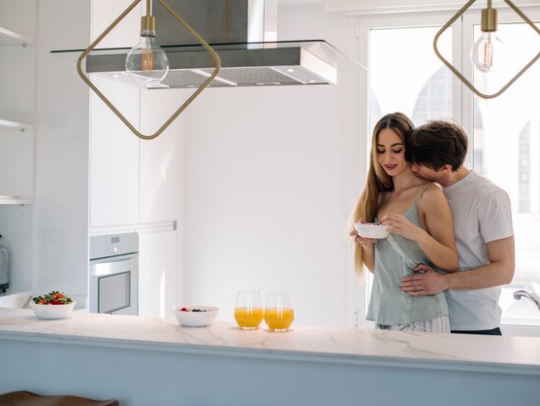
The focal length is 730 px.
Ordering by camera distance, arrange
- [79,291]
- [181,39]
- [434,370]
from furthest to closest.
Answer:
[79,291], [181,39], [434,370]

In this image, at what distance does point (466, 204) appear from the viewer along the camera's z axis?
2.78 m

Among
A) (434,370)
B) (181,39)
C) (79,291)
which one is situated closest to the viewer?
(434,370)

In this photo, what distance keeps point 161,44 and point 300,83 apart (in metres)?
0.52

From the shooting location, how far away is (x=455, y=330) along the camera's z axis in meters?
2.79

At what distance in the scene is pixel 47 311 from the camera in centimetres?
263

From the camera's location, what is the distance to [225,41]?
8.37ft

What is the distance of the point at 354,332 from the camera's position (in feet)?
7.88

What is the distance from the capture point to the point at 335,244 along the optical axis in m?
4.73

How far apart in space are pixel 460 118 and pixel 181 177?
6.03ft

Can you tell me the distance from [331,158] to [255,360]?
2.66 metres

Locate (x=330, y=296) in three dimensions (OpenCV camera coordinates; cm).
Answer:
(39, 61, 475)

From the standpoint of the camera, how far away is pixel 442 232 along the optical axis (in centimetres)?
270

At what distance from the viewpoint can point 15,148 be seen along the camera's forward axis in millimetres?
3665

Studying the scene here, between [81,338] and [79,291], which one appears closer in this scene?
[81,338]

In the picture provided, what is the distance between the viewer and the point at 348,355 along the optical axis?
6.83 feet

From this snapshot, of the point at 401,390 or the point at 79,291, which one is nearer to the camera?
the point at 401,390

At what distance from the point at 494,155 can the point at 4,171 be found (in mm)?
2900

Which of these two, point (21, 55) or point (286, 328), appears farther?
point (21, 55)

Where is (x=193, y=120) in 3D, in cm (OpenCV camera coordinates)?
(-52, -55, 497)

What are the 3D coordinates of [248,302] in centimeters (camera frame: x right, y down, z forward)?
(-7, 32, 238)

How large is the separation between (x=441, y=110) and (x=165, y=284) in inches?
81.1

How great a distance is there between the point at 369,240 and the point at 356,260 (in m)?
0.20
